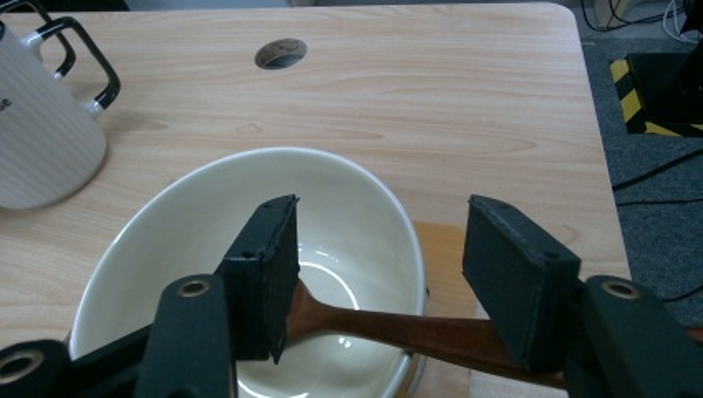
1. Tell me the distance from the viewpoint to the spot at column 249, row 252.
7.4 cm
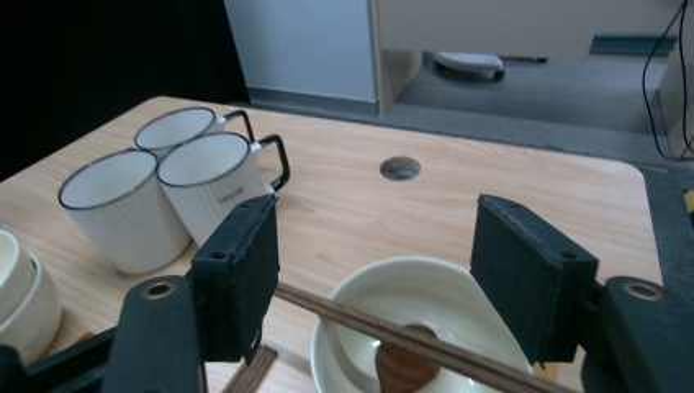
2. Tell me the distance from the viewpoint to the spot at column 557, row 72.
179.3 cm
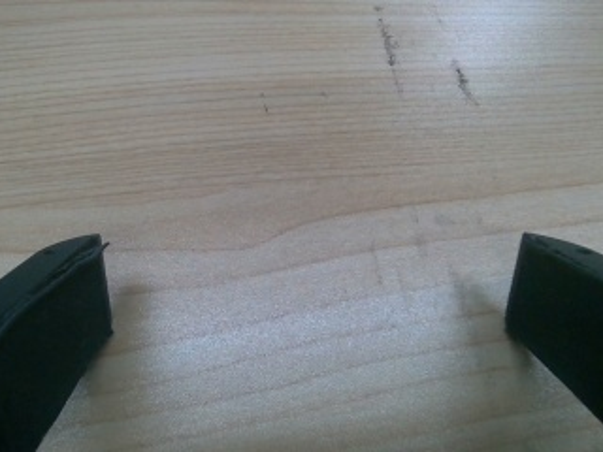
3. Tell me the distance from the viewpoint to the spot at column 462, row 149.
12.4 cm
